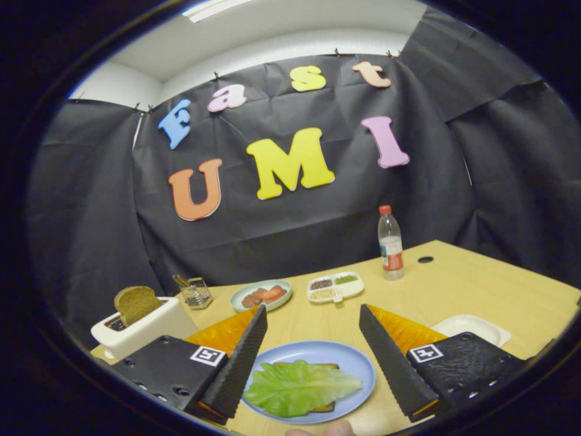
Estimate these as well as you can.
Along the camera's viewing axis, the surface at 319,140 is 83.9 cm out.
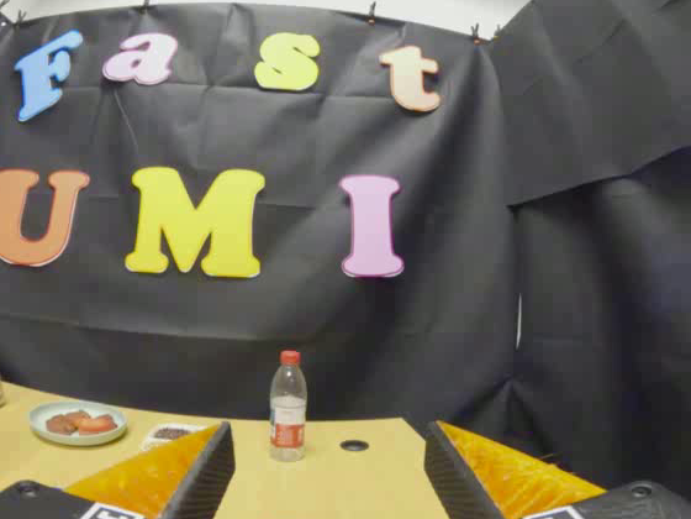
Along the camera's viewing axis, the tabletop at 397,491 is 49.6 cm out.
